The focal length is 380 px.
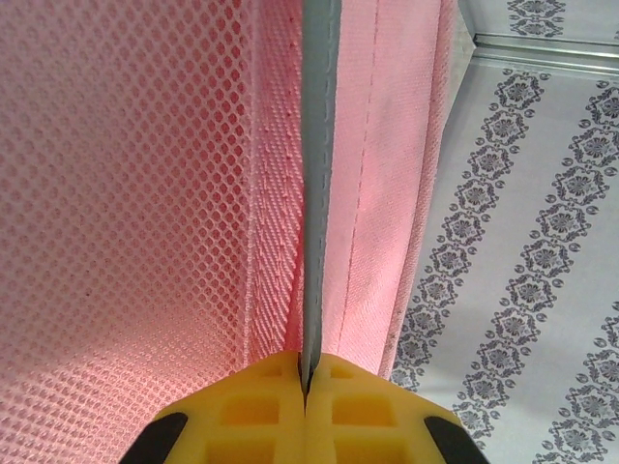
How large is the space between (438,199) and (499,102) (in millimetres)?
187

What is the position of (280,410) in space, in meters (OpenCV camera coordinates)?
(-0.004, 0.031, 0.067)

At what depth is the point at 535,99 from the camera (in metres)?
0.604

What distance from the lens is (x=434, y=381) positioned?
0.676m

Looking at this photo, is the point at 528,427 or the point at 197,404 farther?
the point at 528,427

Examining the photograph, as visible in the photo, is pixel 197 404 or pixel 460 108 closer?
pixel 197 404

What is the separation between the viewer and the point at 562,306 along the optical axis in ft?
1.899

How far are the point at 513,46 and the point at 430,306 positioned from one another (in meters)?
0.451

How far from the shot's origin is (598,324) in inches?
21.83

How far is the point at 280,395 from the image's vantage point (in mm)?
71

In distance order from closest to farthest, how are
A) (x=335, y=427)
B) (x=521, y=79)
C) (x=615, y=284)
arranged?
1. (x=335, y=427)
2. (x=615, y=284)
3. (x=521, y=79)

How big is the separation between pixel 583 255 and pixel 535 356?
0.172 meters

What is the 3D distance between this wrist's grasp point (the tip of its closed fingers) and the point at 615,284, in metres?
0.641

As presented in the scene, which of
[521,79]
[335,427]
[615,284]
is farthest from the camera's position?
[521,79]

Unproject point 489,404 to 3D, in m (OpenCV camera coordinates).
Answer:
(0.311, 0.282, 0.628)

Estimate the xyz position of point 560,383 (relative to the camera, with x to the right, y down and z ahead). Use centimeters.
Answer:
(39.5, 22.7, 57.7)

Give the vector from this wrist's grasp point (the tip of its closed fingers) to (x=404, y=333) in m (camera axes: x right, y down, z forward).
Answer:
(0.188, 0.150, 0.613)

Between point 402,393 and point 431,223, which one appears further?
point 431,223

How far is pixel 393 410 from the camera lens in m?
0.067

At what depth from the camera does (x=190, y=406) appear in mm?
67

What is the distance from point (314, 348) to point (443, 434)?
0.030 meters

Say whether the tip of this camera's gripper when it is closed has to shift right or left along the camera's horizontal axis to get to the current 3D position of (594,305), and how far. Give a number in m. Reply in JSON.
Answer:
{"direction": "right", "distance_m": 0.431}

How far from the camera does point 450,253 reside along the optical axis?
2.194 ft

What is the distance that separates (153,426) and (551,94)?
0.722 m

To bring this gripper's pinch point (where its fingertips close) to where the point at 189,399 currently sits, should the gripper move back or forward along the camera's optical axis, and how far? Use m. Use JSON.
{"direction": "back", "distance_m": 0.025}

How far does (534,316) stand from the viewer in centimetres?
59.9

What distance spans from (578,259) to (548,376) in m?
0.187
